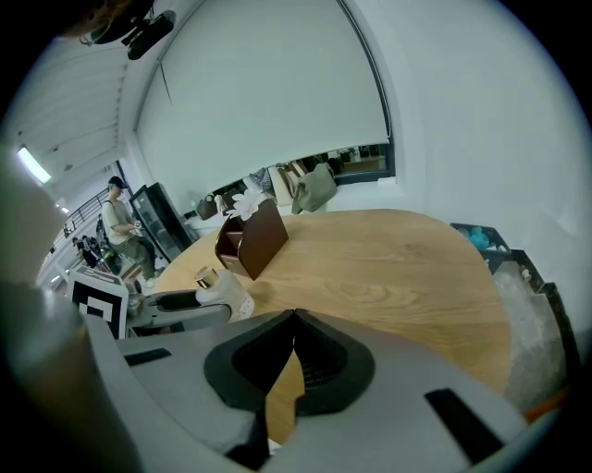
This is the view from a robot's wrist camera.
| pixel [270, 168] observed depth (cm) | 76 |
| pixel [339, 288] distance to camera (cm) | 22 |
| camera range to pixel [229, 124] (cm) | 83 |
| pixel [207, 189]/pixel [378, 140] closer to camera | pixel [378, 140] |
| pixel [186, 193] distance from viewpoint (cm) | 158 |
